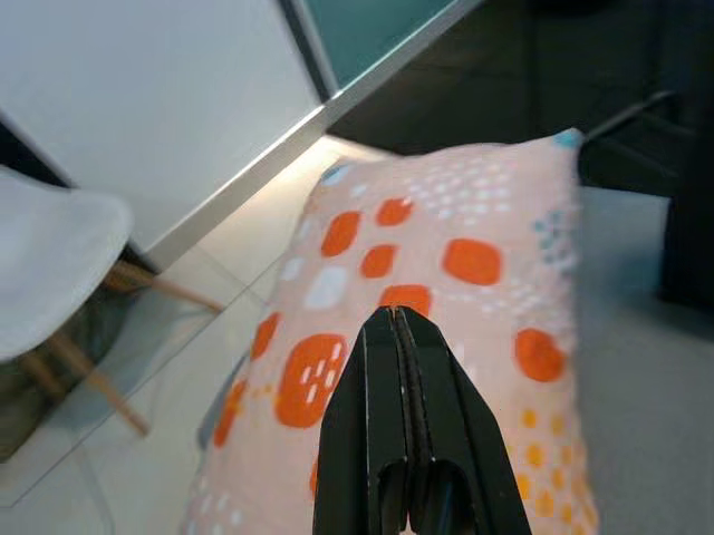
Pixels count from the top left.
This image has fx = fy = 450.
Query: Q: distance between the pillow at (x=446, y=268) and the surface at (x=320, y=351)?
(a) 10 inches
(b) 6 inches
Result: b
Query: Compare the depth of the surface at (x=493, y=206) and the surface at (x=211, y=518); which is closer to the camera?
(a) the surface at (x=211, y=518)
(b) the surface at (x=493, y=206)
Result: a
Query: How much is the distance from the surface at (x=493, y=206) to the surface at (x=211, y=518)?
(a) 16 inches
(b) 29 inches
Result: a
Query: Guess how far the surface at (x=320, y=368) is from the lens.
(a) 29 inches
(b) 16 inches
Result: b
